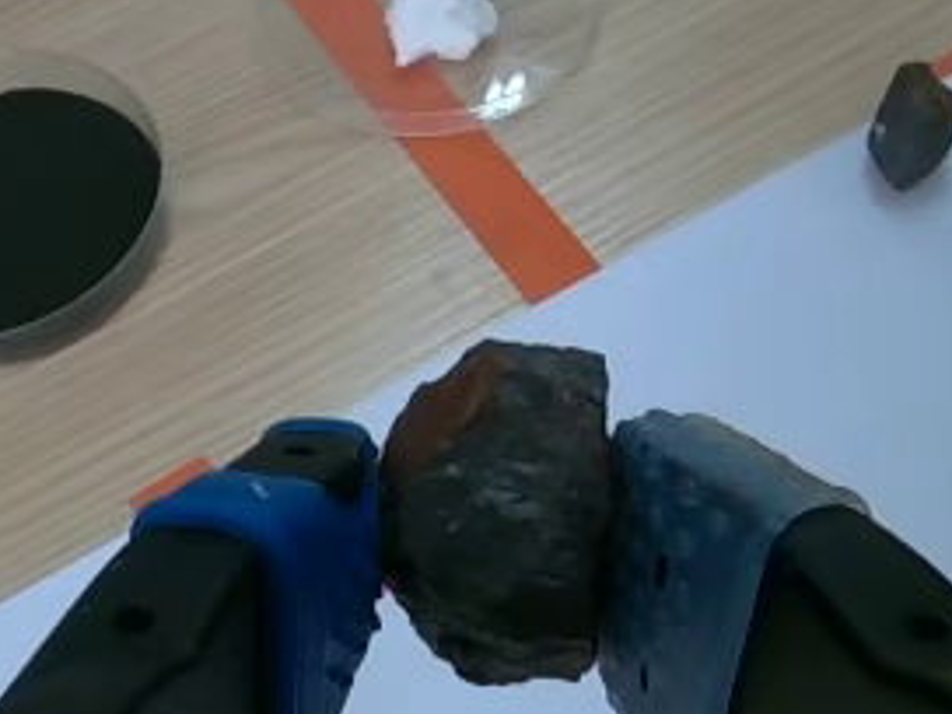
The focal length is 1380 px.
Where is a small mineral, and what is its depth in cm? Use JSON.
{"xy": [498, 449], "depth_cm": 12.3}
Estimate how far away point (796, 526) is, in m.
0.105
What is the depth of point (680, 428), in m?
0.126
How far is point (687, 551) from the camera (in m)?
0.113
